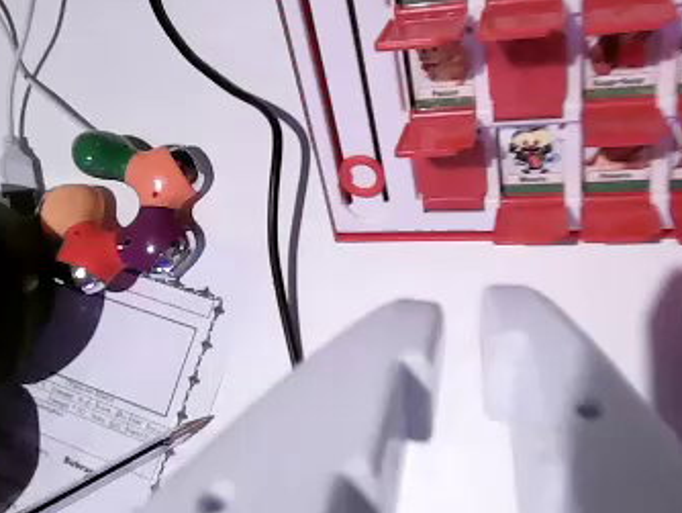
Prompt: How far is the blue pen at (82, 489) from me, looking through this camera? Tell me briefly.
Response: Its depth is about 33.9cm.

Prompt: please estimate depth for the red game board at (319, 13)
Tell me briefly.
Response: I'd estimate 24.7cm.

Prompt: How far would I have to move to get from the blue pen at (82, 489) to the red game board at (319, 13) in a straight line? Tell me briefly.
Response: It comes to 23.9cm.

Prompt: If you stretched a string from the surface at (497, 9) straight to the surface at (395, 5), how long would it be? Tell me briefly.
Response: I get 3.6cm.

Prompt: When you look at this photo, can you tell me which of the two, the surface at (254, 262) or the surface at (395, 5), is positioned farther away from the camera that took it? Tell me briefly.
Response: The surface at (254, 262) is further.

Prompt: Checking: how far is the surface at (260, 156) from the surface at (254, 262)? Tell me briefly.
Response: roughly 5.1cm

Prompt: Measured from the camera, is the surface at (299, 58) farther than the surface at (186, 84)?
Response: no

Prompt: Please determine how far apart the surface at (39, 52) and the surface at (299, 58) are. Tell me briefly.
Response: Best guess: 19.5cm.

